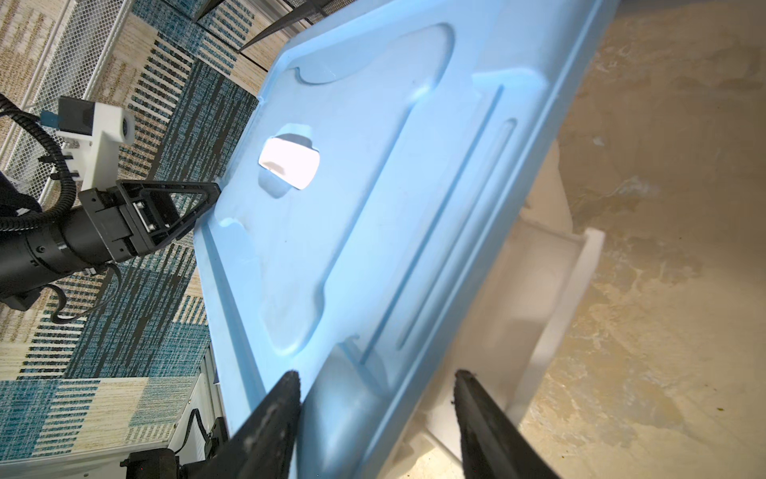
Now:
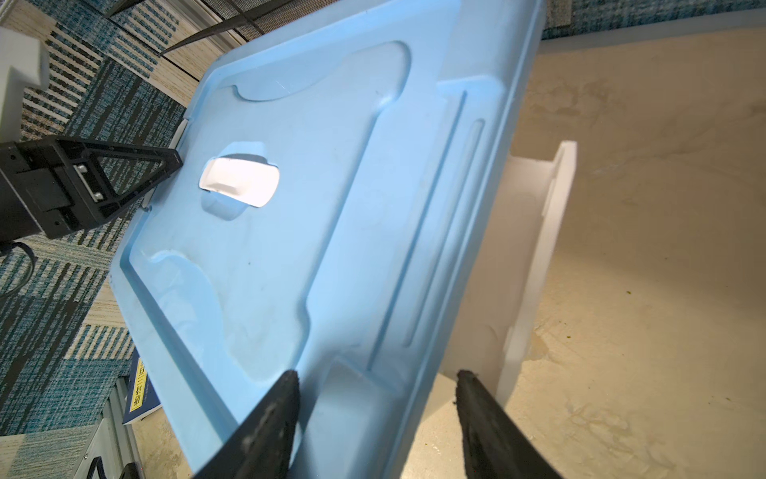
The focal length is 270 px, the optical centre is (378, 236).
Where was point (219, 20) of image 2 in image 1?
[290, 10]
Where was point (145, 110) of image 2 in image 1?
[227, 106]
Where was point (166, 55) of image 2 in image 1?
[244, 51]
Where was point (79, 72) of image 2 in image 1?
[176, 75]
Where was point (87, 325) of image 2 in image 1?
[188, 295]
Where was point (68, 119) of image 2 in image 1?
[169, 119]
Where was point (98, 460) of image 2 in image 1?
[196, 411]
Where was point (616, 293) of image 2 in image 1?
out of view
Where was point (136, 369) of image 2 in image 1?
hidden
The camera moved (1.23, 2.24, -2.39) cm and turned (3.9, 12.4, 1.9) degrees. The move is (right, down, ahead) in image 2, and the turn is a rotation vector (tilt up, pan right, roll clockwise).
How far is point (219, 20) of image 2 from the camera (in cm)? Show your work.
Same point in image 1: (290, 10)
Lens distortion: small, but non-square pixels can throw off triangulation
Estimated depth ≈ 52.7 cm
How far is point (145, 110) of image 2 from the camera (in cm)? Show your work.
Same point in image 1: (227, 106)
Lens distortion: small, but non-square pixels can throw off triangulation
Estimated depth ≈ 53.7 cm
